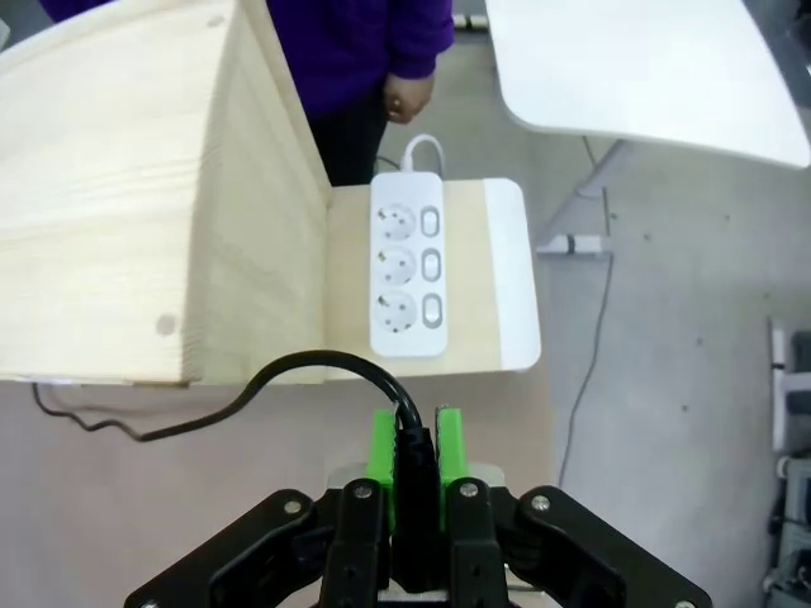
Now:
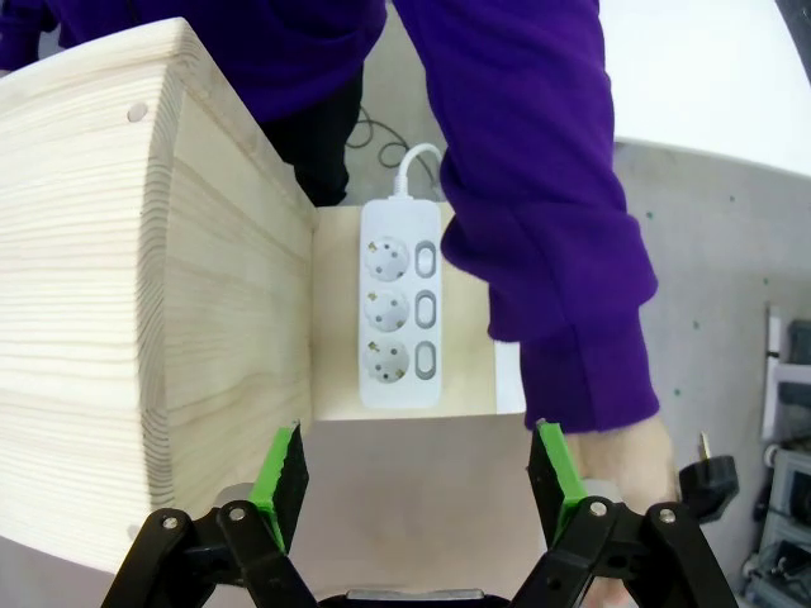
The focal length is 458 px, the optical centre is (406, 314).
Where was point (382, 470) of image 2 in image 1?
hidden
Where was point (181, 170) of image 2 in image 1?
[241, 70]
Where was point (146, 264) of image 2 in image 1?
[214, 111]
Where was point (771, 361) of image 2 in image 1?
[776, 373]
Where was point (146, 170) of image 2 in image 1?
[220, 54]
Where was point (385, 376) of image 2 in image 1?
[395, 330]
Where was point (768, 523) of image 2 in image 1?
[785, 534]
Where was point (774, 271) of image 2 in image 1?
[773, 285]
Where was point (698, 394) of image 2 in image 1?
[706, 410]
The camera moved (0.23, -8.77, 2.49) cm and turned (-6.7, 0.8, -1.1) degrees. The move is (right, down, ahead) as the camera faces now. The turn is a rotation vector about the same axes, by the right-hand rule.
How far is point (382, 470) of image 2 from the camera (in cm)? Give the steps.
Same point in image 1: hidden, so can't triangulate
Estimated depth ≈ 45.7 cm
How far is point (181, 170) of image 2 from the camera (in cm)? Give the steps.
Same point in image 1: (241, 70)
Lens distortion: too large to triangulate
Estimated depth ≈ 14.8 cm
